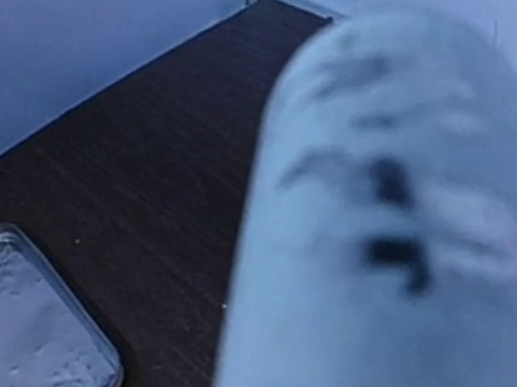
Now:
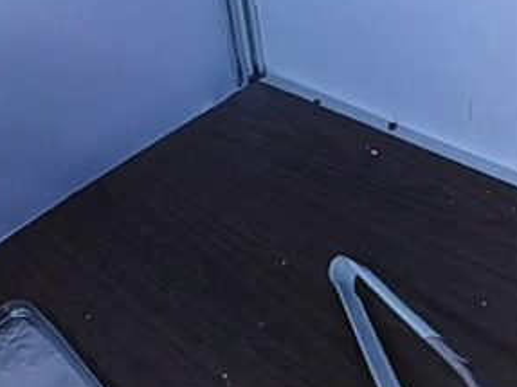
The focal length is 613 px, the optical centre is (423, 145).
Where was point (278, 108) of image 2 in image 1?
[288, 24]
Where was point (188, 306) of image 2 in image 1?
[185, 230]
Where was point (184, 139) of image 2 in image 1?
[187, 55]
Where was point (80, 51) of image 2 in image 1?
out of view
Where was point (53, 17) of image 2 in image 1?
out of view
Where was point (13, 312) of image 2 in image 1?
out of view
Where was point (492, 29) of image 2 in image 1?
out of view
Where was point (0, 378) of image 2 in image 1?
out of view
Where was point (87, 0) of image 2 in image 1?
out of view
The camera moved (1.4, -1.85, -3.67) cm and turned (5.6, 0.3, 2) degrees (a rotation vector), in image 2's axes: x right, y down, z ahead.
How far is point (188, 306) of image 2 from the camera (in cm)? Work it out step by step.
Same point in image 1: (185, 230)
Lens distortion: too large to triangulate
Depth ≈ 42.5 cm
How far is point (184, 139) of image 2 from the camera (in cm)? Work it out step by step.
Same point in image 1: (187, 55)
Lens distortion: too large to triangulate
Depth ≈ 60.4 cm
